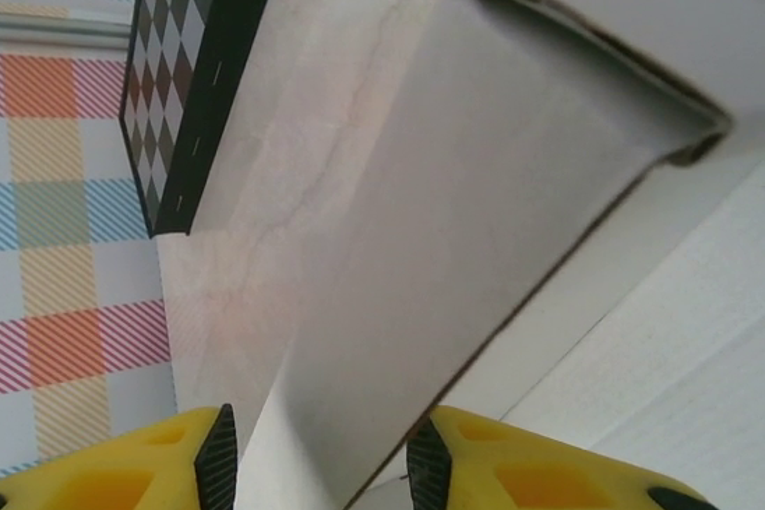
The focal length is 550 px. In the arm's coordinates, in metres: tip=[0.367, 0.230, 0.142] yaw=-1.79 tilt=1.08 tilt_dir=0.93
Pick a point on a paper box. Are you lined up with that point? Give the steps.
Paper box: at (556, 87)
Spot straight below the gripper: (320, 435)
Offset right in the picture: about 0.045 m
Offset up in the picture: about 0.050 m
Picture right, in the arm's axes = (cos(yaw), sin(yaw)) = (cos(-1.79), sin(-1.79)) = (-0.217, -0.976)
Picture up, in the arm's axes = (-sin(yaw), cos(yaw)) = (0.976, -0.217)
Move = offset right * picture right + offset up * picture up = 0.045 * (-0.217, -0.976) + 0.050 * (0.976, -0.217) = (0.039, -0.055) m
Target = tip + move = (0.367, 0.230) + (0.039, -0.055) = (0.406, 0.175) m
Distance to move = sqrt(0.039^2 + (-0.055)^2) = 0.067 m
Lined up (within 0.02 m)? 0.067 >= 0.02, so no
